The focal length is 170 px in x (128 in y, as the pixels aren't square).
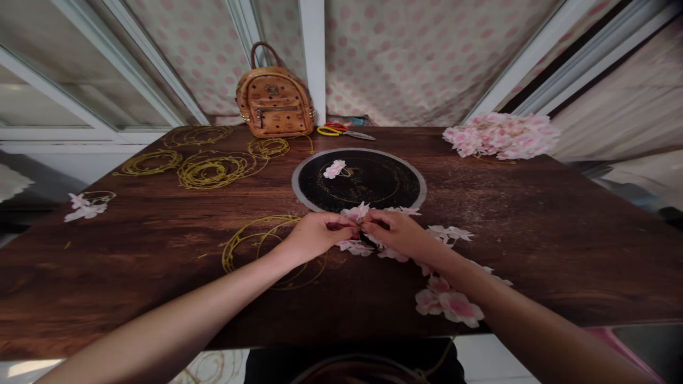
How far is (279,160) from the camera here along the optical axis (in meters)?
0.442

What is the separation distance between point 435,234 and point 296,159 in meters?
0.380

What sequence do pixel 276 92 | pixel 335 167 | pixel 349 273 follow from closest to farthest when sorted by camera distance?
pixel 349 273
pixel 335 167
pixel 276 92

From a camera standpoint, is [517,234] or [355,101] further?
[355,101]

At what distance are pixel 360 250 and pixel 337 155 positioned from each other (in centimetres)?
33.4

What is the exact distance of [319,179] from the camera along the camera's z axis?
0.398 meters

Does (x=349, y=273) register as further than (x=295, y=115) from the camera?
No

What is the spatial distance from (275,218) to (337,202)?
128mm

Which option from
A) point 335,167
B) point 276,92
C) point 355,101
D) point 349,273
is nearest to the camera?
point 349,273

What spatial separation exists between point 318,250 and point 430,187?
318 millimetres

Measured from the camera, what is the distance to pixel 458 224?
0.317m

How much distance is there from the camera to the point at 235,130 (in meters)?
0.570

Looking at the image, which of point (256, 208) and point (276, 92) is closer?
point (256, 208)

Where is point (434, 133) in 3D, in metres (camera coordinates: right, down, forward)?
(0.359, -0.268, 0.596)

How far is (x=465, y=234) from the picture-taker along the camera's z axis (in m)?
0.278

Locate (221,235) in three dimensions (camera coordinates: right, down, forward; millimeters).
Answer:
(-197, 105, 291)

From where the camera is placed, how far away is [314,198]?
0.357 m

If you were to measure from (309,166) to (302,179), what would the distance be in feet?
0.194

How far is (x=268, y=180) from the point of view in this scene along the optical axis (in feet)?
1.280

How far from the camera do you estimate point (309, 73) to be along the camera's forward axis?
0.464 m

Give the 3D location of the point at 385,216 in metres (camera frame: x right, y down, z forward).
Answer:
(0.077, 0.053, 0.249)

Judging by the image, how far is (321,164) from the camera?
0.436 m

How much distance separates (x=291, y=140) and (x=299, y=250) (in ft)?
1.483
